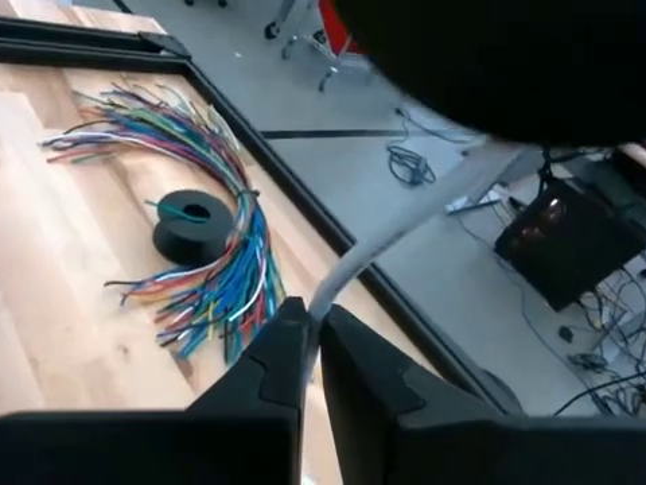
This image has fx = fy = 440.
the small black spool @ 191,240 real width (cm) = 6
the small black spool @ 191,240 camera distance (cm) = 36
